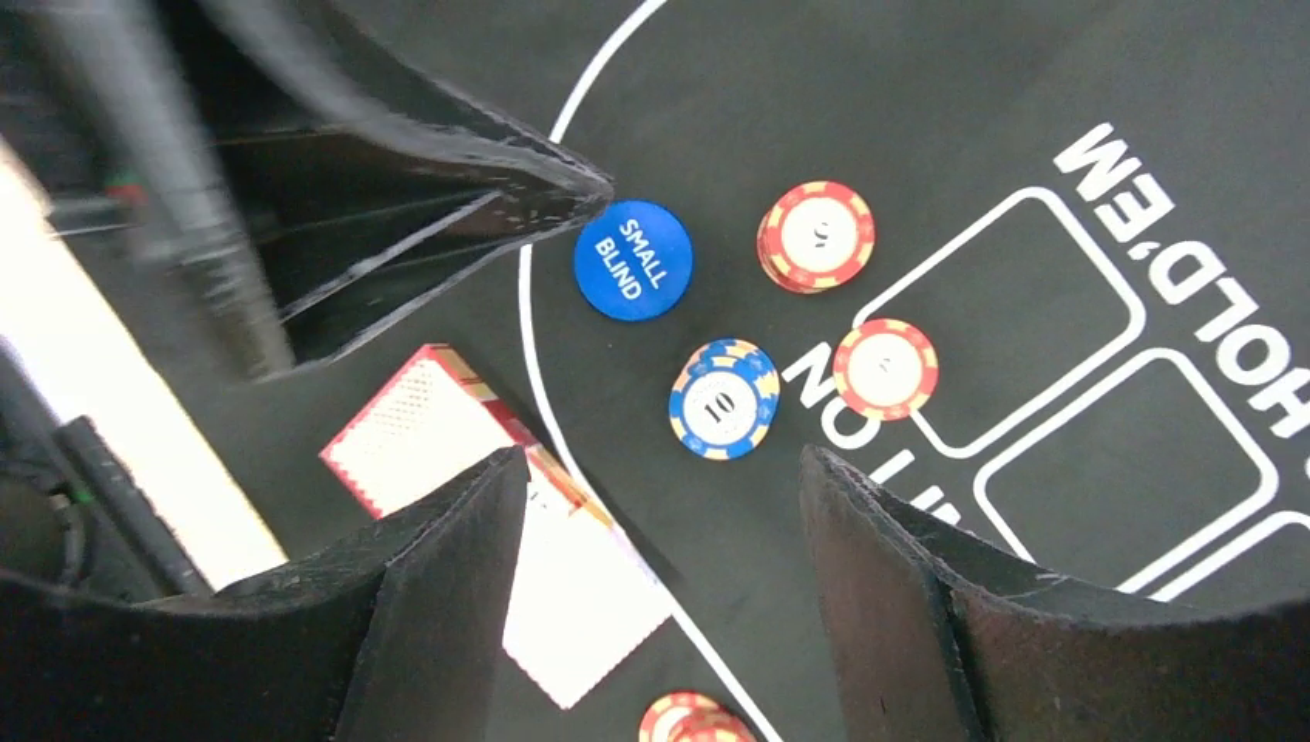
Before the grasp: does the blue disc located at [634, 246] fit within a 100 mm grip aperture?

Yep.

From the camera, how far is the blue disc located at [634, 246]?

272 mm.

